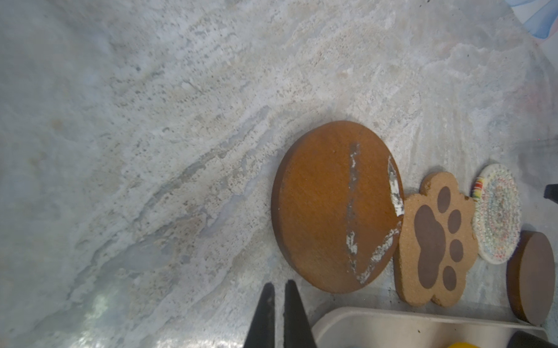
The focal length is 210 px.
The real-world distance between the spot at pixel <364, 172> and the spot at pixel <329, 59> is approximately 82 millimetres.
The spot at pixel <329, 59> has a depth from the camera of 154 millimetres.
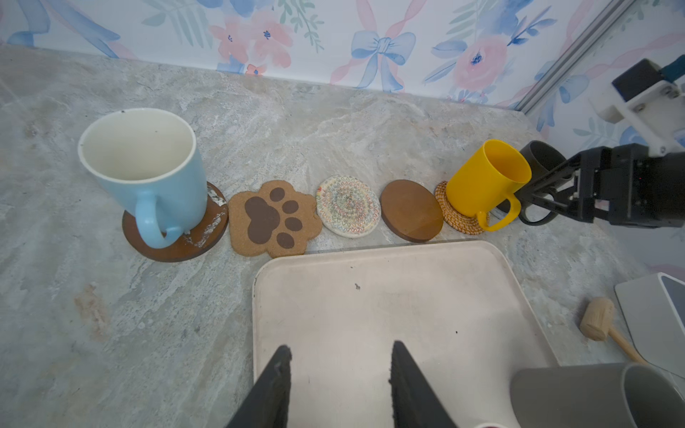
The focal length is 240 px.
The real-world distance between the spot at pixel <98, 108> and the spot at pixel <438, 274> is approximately 543 millimetres.
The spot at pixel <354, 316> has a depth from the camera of 291 millimetres.
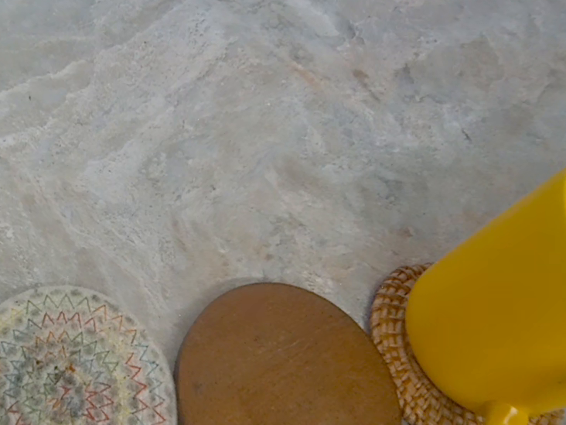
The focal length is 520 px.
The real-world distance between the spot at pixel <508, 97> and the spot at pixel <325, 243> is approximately 215 millimetres.
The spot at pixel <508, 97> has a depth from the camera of 473 millimetres.
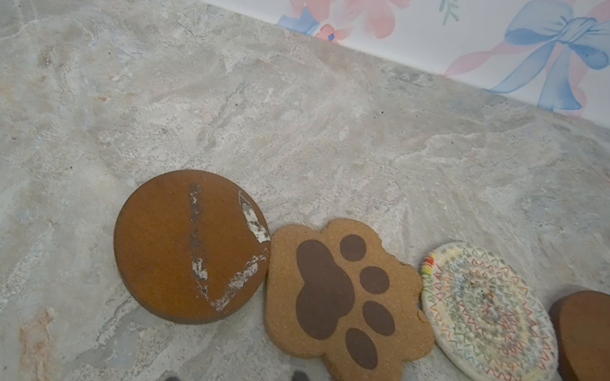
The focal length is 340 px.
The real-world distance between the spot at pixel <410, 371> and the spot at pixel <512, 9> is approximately 411 millimetres.
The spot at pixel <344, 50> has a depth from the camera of 450 millimetres.
